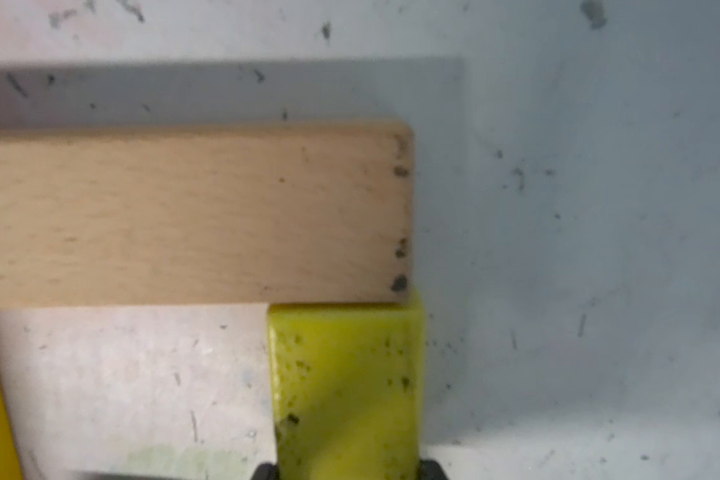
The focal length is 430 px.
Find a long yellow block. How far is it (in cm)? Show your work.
Location: (346, 352)
Opposite edges: (278, 452), (418, 449)
Apparent span = sqrt((418 - 278)^2 + (452 - 449)^2) = 140 px
Physical span: about 2.8 cm
Depth = focal length * physical span / apparent span = 430 * 2.8 / 140 = 8.6 cm
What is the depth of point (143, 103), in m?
0.082
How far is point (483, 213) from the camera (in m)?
0.087
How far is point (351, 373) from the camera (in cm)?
8.0
